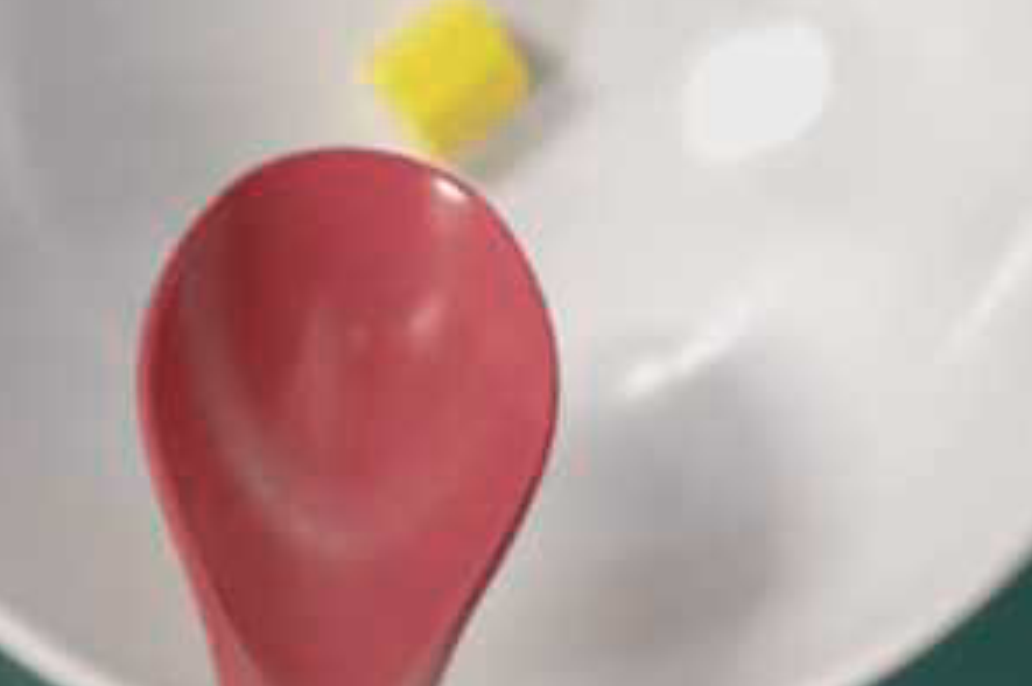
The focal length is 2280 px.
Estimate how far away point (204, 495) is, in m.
0.176
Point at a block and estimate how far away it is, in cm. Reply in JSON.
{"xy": [446, 68], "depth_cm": 25.3}
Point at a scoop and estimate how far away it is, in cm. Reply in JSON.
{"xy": [348, 418], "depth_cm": 18.4}
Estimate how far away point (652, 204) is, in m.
0.262
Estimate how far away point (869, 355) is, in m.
0.244
